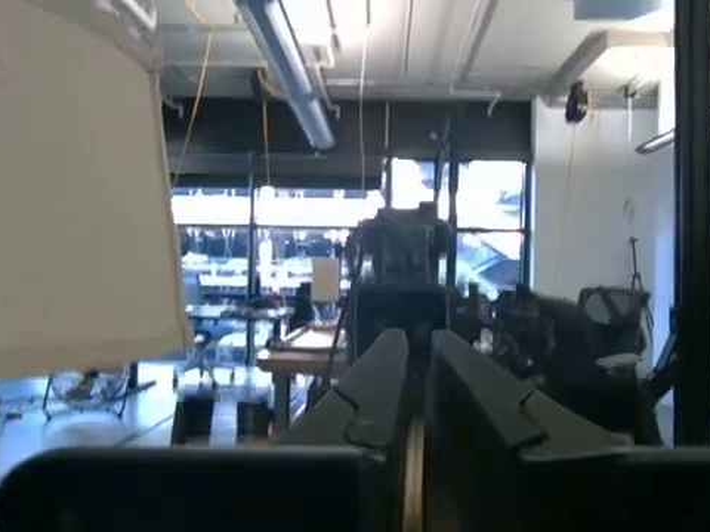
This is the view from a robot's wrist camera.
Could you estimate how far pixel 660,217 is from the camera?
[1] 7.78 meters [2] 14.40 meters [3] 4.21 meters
[3]
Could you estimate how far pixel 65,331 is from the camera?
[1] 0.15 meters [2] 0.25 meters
[2]
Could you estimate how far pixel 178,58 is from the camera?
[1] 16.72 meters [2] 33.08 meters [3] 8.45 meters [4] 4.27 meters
[4]
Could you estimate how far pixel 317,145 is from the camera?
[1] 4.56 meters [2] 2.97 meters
[1]
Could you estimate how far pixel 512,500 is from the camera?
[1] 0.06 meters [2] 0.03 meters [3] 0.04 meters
[1]
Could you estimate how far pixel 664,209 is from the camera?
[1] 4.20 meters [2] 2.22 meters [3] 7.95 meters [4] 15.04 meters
[1]
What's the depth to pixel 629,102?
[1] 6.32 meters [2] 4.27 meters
[2]
